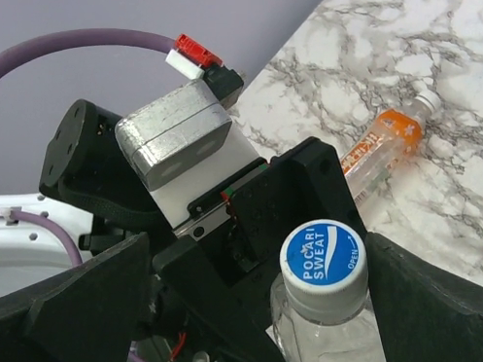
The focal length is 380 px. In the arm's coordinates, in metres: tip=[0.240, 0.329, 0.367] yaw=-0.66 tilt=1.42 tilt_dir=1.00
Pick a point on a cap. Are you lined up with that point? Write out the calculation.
Cap: at (323, 264)
Going straight down, the gripper lands at: (431, 349)
Error right in the picture ≈ 0.029 m (measured parallel to the ground, though from here the point appears left of the landing spot)
Error up in the picture ≈ -0.014 m (measured parallel to the ground, though from here the point appears above the landing spot)
Picture right, in the arm's axes = (cos(yaw), sin(yaw)) = (cos(-0.66), sin(-0.66)) = (0.790, -0.613)
Picture up, in the arm's axes = (-sin(yaw), cos(yaw)) = (0.613, 0.790)
Move = error right * picture right + error up * picture up = 0.029 * (0.790, -0.613) + (-0.014) * (0.613, 0.790) = (0.014, -0.029) m
New position = tip + move = (0.240, 0.329) + (0.014, -0.029) = (0.254, 0.300) m
Length of the move = sqrt(0.014^2 + (-0.029)^2) = 0.032 m
Lined up (within 0.02 m)? 0.032 >= 0.02, so no
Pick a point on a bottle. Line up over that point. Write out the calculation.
Bottle: at (395, 133)
Going straight down, the gripper lands at: (431, 349)
Error right in the picture ≈ 0.020 m (measured parallel to the ground, though from here the point appears left of the landing spot)
Error up in the picture ≈ 0.240 m
Picture right, in the arm's axes = (cos(yaw), sin(yaw)) = (cos(-0.66), sin(-0.66)) = (0.790, -0.613)
Picture up, in the arm's axes = (-sin(yaw), cos(yaw)) = (0.613, 0.790)
Move = error right * picture right + error up * picture up = 0.020 * (0.790, -0.613) + 0.240 * (0.613, 0.790) = (0.163, 0.177) m
New position = tip + move = (0.240, 0.329) + (0.163, 0.177) = (0.403, 0.506) m
Length of the move = sqrt(0.163^2 + 0.177^2) = 0.241 m
Lined up already (within 0.02 m)? 0.241 >= 0.02, so no
